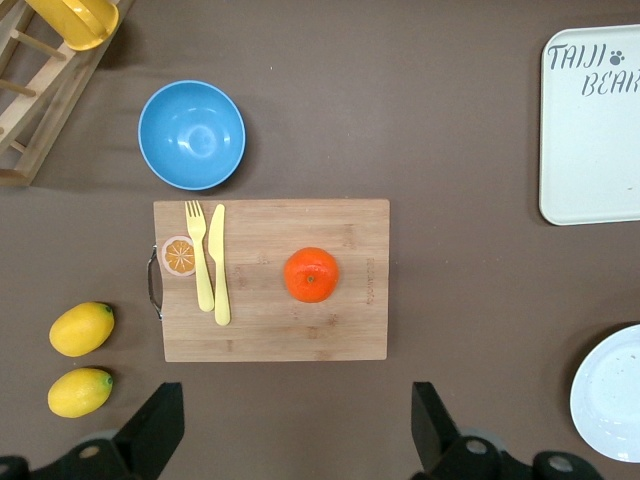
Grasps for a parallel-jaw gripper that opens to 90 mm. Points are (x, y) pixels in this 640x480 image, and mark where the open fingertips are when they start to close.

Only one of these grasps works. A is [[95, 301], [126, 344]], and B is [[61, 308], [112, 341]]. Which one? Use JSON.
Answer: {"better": "B", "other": "slips"}

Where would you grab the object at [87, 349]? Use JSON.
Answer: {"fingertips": [[69, 302], [105, 351]]}

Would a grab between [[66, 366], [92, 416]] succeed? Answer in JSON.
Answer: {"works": true}

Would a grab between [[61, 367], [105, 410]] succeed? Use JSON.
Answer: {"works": true}

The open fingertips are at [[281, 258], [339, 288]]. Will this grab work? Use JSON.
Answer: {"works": true}

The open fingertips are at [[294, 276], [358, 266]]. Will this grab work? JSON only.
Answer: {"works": false, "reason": "finger_hits_object"}

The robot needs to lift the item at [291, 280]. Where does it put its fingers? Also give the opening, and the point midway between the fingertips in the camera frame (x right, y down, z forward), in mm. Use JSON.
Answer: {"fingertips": [[277, 270], [343, 276]], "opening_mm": 90, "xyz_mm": [-17, 40, 526]}

